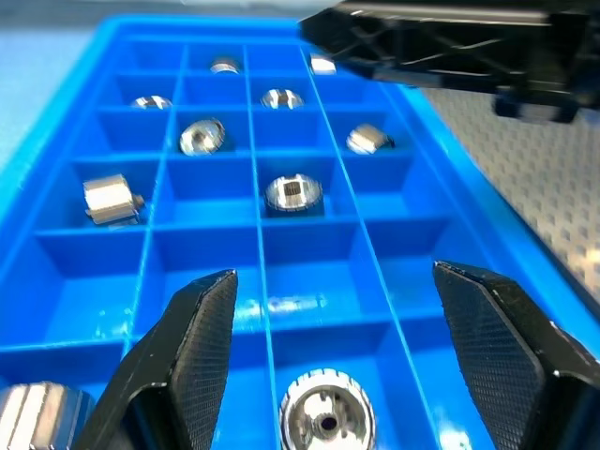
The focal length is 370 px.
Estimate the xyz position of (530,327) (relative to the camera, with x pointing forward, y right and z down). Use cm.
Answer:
(6.8, 4.4, 1.8)

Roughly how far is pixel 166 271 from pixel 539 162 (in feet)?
1.16

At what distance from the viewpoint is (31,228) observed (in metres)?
0.17

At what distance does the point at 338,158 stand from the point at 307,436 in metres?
0.15

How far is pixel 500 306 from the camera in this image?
0.244 ft

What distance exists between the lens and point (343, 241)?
0.20m

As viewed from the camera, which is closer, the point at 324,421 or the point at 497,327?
the point at 497,327

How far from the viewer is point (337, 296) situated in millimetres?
201

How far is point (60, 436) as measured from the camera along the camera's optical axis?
12.0cm

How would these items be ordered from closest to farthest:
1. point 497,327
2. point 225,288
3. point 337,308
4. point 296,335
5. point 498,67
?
point 497,327, point 225,288, point 498,67, point 296,335, point 337,308

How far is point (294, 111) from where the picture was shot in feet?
0.81

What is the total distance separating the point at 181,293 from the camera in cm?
8.3

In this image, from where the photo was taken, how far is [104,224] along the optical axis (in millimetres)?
200

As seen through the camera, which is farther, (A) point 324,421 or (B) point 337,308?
(B) point 337,308

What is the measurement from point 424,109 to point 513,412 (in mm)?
204

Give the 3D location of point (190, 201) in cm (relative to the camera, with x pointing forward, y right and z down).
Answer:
(23.0, -6.8, -1.9)

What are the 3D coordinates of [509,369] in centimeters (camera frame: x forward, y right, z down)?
(6.8, 3.9, 2.6)

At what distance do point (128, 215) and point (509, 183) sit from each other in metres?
0.31

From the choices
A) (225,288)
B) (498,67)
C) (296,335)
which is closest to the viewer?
(225,288)

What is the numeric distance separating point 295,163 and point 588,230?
0.800ft

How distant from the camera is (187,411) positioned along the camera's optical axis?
66mm

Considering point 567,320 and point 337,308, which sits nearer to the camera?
point 567,320

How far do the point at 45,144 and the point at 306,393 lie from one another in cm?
17.7
